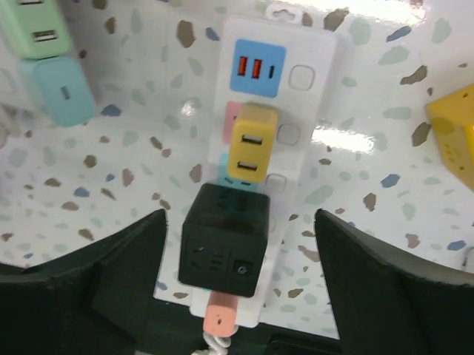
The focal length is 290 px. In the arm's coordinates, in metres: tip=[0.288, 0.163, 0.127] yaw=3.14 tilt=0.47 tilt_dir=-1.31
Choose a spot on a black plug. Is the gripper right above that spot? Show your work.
Black plug: pixel (226, 230)
Going straight down, the gripper lands at: (249, 182)
Gap right in the image ≈ -0.015 m
Gap up in the image ≈ -0.031 m
Image right, in the arm's axes = (cos(yaw), sin(yaw)) = (cos(3.14), sin(3.14)) = (-1.000, 0.002)
Image up, in the arm's axes = (-sin(yaw), cos(yaw)) = (-0.002, -1.000)
Move = gap right × image right + gap up × image up = -0.015 × (-1.000, 0.002) + (-0.031) × (-0.002, -1.000) = (0.015, 0.031) m
New position = tip + move = (0.288, 0.163) + (0.015, 0.031) = (0.303, 0.194) m
Length of the move = √(0.015² + 0.031²) = 0.034 m
Lined up (within 0.02 m)? 0.034 ≥ 0.02, so no
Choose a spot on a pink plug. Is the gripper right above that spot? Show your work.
Pink plug: pixel (220, 320)
Going straight down, the gripper lands at: (249, 182)
Gap right in the image ≈ -0.028 m
Gap up in the image ≈ -0.145 m
Image right, in the arm's axes = (cos(yaw), sin(yaw)) = (cos(3.14), sin(3.14)) = (-1.000, 0.002)
Image up, in the arm's axes = (-sin(yaw), cos(yaw)) = (-0.002, -1.000)
Move = gap right × image right + gap up × image up = -0.028 × (-1.000, 0.002) + (-0.145) × (-0.002, -1.000) = (0.028, 0.145) m
New position = tip + move = (0.288, 0.163) + (0.028, 0.145) = (0.316, 0.308) m
Length of the move = √(0.028² + 0.145²) = 0.148 m
Lined up (within 0.02 m)? 0.148 ≥ 0.02, so no
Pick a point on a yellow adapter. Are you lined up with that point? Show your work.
Yellow adapter: pixel (251, 144)
Going straight down, the gripper lands at: (249, 182)
Gap right in the image ≈ 0.001 m
Gap up in the image ≈ 0.026 m
Image right, in the arm's axes = (cos(yaw), sin(yaw)) = (cos(3.14), sin(3.14)) = (-1.000, 0.002)
Image up, in the arm's axes = (-sin(yaw), cos(yaw)) = (-0.002, -1.000)
Move = gap right × image right + gap up × image up = 0.001 × (-1.000, 0.002) + 0.026 × (-0.002, -1.000) = (-0.001, -0.026) m
New position = tip + move = (0.288, 0.163) + (-0.001, -0.026) = (0.287, 0.137) m
Length of the move = √((-0.001)² + (-0.026)²) = 0.026 m
Lined up (within 0.02 m)? 0.026 ≥ 0.02, so no
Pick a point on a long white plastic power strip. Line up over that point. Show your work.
Long white plastic power strip: pixel (311, 44)
Going straight down, the gripper lands at: (249, 182)
Gap right in the image ≈ 0.035 m
Gap up in the image ≈ 0.082 m
Image right, in the arm's axes = (cos(yaw), sin(yaw)) = (cos(3.14), sin(3.14)) = (-1.000, 0.002)
Image up, in the arm's axes = (-sin(yaw), cos(yaw)) = (-0.002, -1.000)
Move = gap right × image right + gap up × image up = 0.035 × (-1.000, 0.002) + 0.082 × (-0.002, -1.000) = (-0.035, -0.082) m
New position = tip + move = (0.288, 0.163) + (-0.035, -0.082) = (0.253, 0.081) m
Length of the move = √((-0.035)² + (-0.082)²) = 0.089 m
Lined up before moving (within 0.02 m)? 0.089 ≥ 0.02, so no
